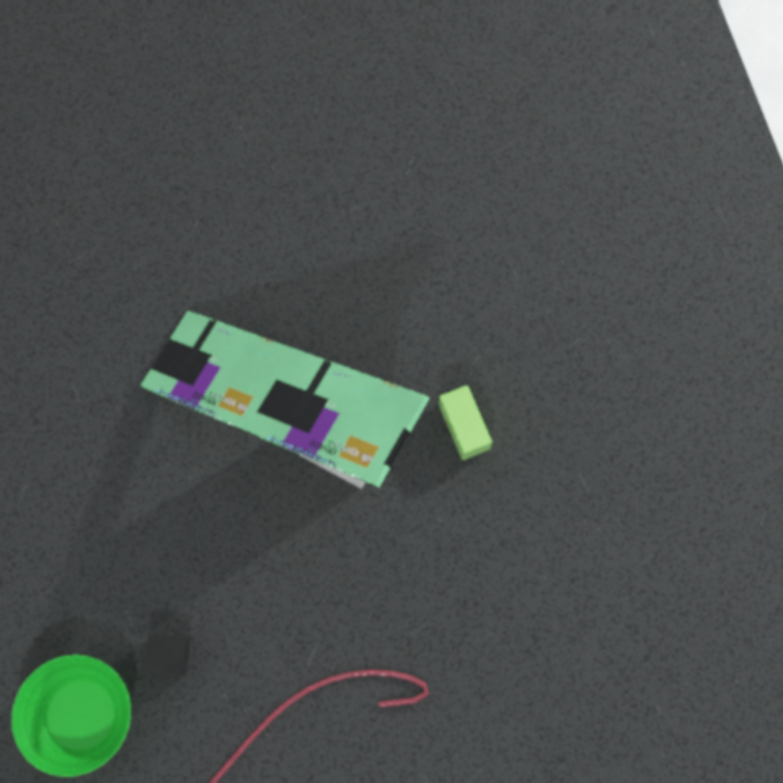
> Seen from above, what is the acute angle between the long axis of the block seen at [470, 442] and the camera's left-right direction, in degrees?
68
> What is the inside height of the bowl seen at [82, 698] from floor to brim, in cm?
2.7
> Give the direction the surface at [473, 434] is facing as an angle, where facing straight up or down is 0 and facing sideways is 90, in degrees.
0
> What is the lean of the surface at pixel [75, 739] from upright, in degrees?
89
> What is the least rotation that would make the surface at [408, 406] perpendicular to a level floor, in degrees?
61
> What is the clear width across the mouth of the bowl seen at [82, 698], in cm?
8.3
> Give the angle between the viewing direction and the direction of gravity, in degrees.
15
